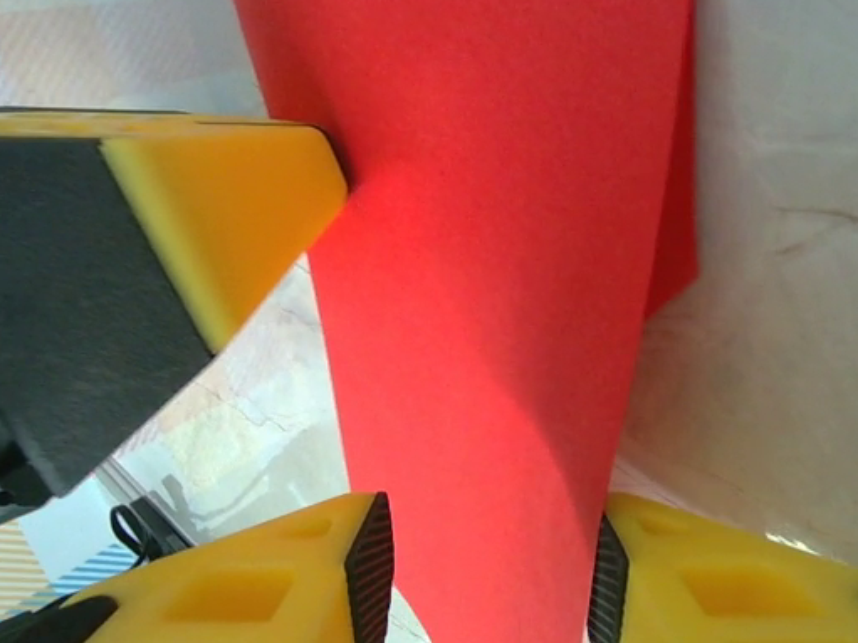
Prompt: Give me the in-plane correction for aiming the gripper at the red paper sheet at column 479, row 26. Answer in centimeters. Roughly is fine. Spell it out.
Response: zero centimetres left, six centimetres up

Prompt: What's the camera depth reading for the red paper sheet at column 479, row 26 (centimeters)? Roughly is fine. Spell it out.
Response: nine centimetres

